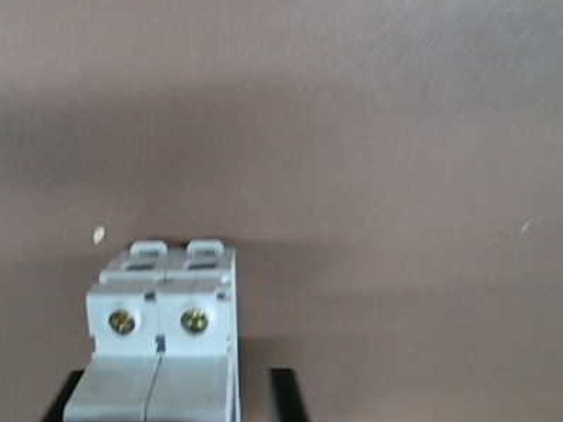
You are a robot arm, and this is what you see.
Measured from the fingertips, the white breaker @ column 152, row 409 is 5 centimeters away.
